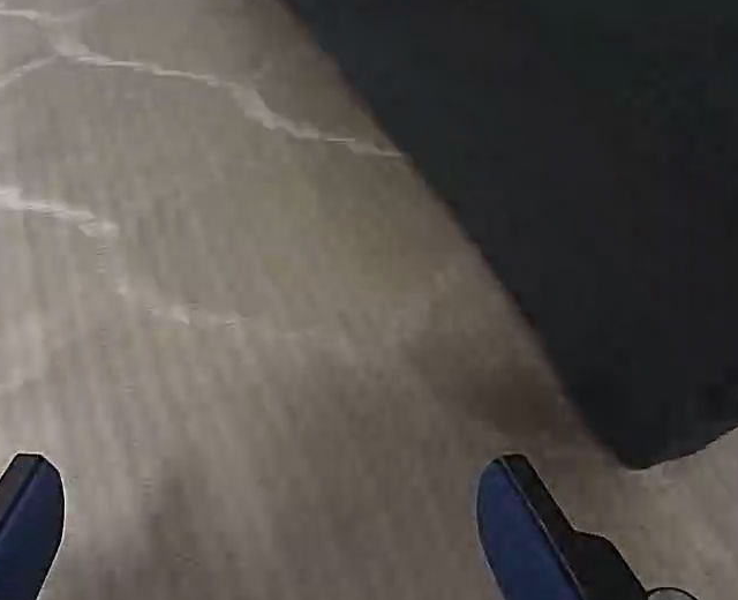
Question: Distance of the point at column 128, row 295 from camera < 50 centimeters? (yes/no)
Answer: yes

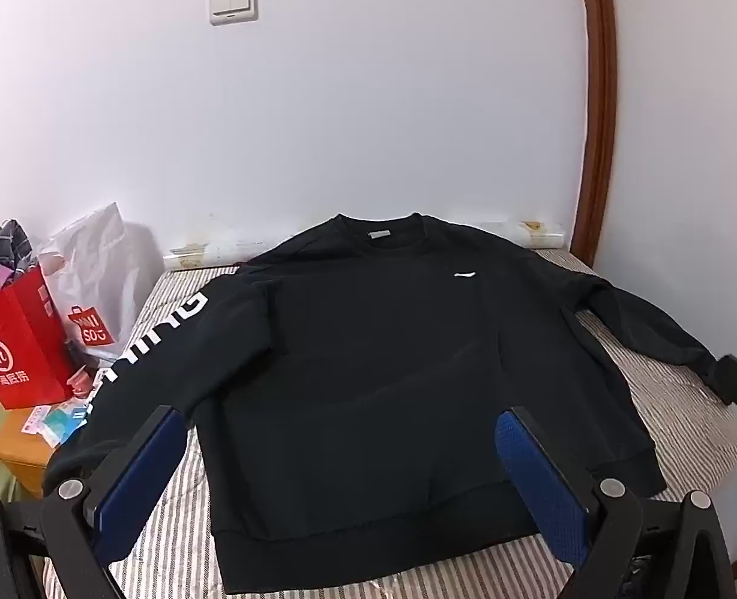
Question: Distance of the point at column 632, row 395 from camera < 20 centimeters? (yes/no)
Answer: no

